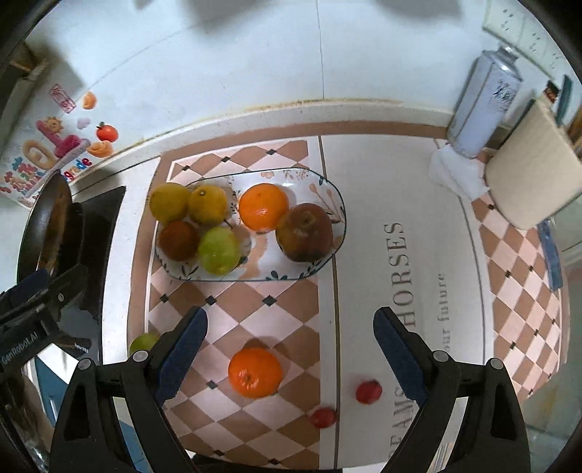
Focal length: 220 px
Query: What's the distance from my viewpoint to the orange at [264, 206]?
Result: 263 millimeters
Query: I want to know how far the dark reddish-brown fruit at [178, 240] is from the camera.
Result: 268 millimeters
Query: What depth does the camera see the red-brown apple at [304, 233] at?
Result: 235 millimeters
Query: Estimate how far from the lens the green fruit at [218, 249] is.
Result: 253 millimeters
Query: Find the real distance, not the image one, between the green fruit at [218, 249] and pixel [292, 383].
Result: 188 millimeters
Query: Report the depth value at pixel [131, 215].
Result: 366 millimeters
